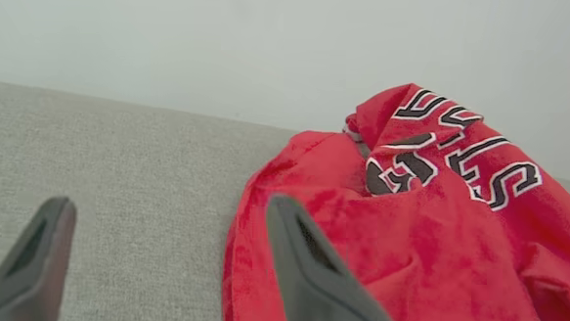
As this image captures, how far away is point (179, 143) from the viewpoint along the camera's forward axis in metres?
0.37

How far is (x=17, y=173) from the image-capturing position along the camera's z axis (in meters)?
0.28

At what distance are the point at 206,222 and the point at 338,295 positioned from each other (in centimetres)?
22.2

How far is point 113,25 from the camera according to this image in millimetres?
582

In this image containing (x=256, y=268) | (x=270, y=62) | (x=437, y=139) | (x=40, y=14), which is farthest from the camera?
(x=270, y=62)

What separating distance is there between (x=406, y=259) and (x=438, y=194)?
2.96 inches

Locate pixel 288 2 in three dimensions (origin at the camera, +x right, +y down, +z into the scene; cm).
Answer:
(0.4, -20.1, 62.8)

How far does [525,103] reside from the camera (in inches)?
31.34

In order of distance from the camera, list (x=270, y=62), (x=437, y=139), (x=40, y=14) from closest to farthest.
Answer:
(x=437, y=139), (x=40, y=14), (x=270, y=62)

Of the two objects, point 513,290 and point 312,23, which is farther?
point 312,23

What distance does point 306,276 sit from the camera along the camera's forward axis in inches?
3.26

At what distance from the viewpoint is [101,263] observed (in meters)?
0.24

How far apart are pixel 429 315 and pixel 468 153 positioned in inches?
5.46

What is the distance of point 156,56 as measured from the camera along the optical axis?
0.62 meters

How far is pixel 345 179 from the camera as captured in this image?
35.8 centimetres

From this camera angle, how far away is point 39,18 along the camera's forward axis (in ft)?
1.81

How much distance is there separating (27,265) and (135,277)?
0.17m

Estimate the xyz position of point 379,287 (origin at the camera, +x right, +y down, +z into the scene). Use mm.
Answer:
(44, 62, 260)

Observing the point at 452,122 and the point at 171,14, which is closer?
the point at 452,122

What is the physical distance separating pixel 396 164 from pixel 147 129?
186 millimetres

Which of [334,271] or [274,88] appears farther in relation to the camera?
[274,88]

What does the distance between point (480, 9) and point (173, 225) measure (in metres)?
0.57

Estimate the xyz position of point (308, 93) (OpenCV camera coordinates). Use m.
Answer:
(0.030, -0.095, 0.710)
